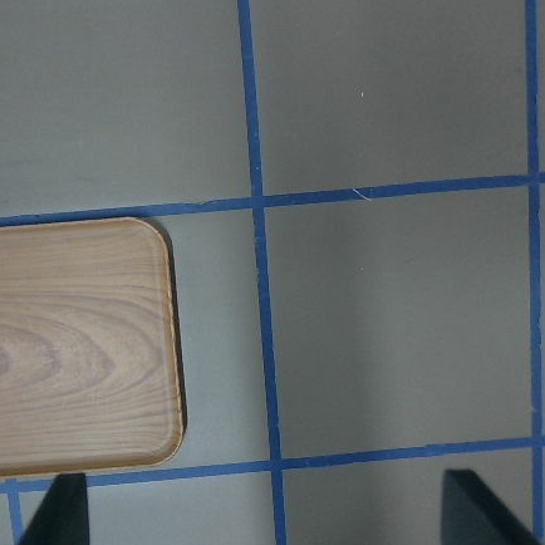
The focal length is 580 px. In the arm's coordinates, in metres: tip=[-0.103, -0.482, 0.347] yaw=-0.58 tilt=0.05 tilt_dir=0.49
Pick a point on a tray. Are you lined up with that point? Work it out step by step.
Tray: at (0, 350)
Where the gripper would land: (223, 314)
Offset right in the image ~ -0.198 m
Offset up in the image ~ -0.028 m
Image right, in the arm's axes = (cos(yaw), sin(yaw)) = (cos(-0.58), sin(-0.58)) = (0.836, -0.548)
Image up, in the arm's axes = (-sin(yaw), cos(yaw)) = (0.548, 0.836)
Move = offset right * image right + offset up * image up = -0.198 * (0.836, -0.548) + (-0.028) * (0.548, 0.836) = (-0.181, 0.085) m
Target = tip + move = (-0.103, -0.482) + (-0.181, 0.085) = (-0.284, -0.397) m
Length of the move = sqrt((-0.181)**2 + 0.085**2) = 0.200 m
Lined up (within 0.02 m)? 0.200 >= 0.02, so no
